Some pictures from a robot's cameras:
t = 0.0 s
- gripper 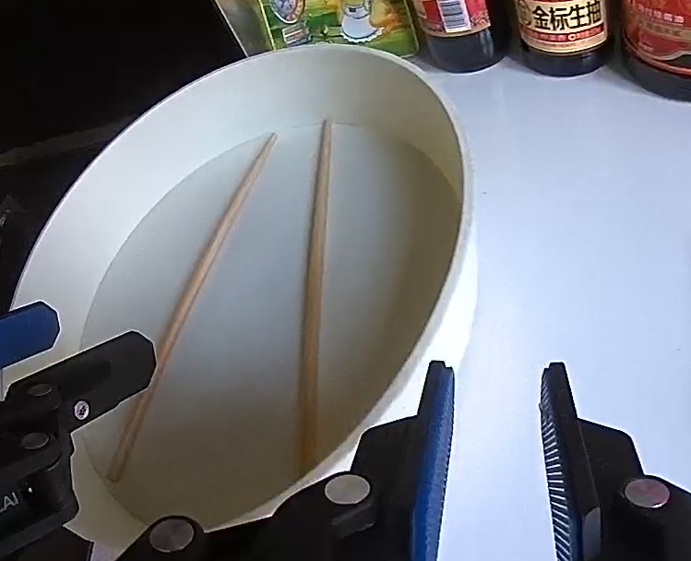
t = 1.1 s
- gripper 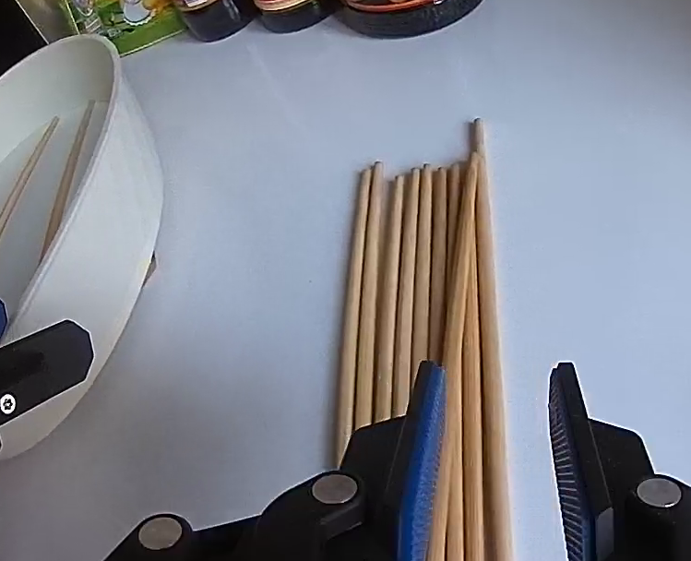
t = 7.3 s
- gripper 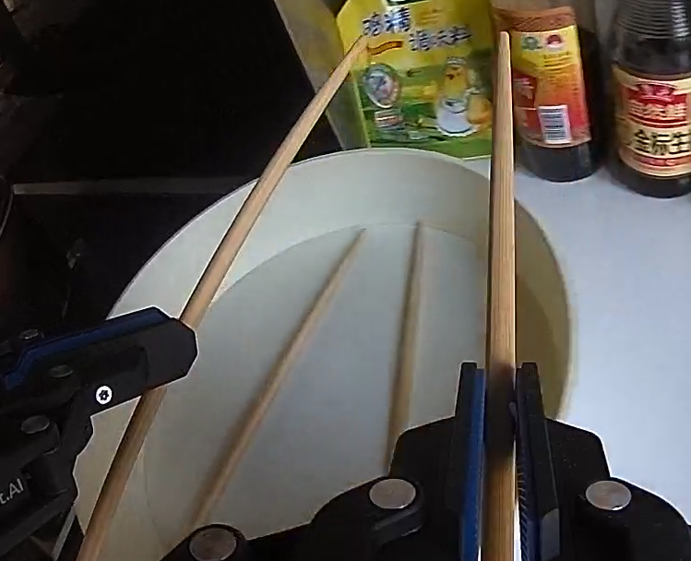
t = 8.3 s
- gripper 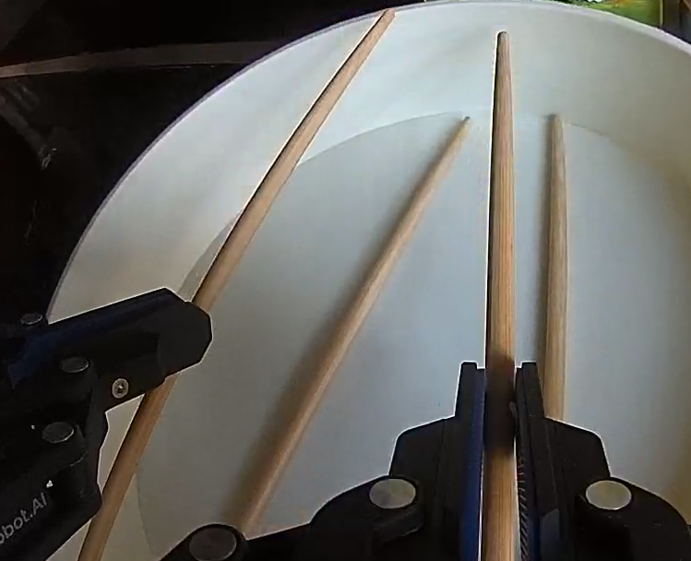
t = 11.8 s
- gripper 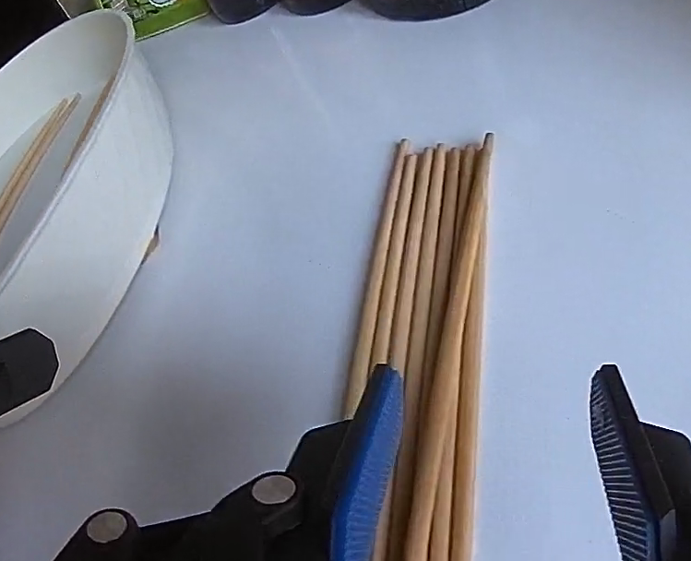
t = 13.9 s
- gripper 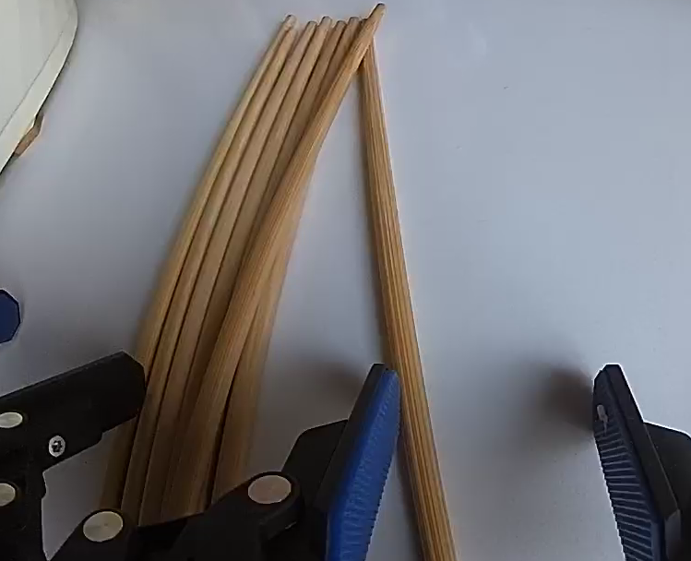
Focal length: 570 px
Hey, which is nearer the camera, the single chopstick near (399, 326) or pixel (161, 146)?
the single chopstick near (399, 326)
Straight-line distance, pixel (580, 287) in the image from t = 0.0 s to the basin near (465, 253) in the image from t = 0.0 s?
around 0.094 meters
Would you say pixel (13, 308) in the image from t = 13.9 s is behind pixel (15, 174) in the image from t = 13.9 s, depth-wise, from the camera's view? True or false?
false
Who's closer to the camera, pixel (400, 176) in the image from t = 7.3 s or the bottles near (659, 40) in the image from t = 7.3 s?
the bottles near (659, 40) in the image from t = 7.3 s
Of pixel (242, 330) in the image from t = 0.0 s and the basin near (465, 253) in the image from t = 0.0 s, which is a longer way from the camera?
pixel (242, 330) in the image from t = 0.0 s
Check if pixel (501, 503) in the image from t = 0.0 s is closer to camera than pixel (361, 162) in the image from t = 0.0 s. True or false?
true
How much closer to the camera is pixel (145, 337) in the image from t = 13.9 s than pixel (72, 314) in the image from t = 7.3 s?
0.253 meters
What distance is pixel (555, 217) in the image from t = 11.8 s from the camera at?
around 0.217 meters
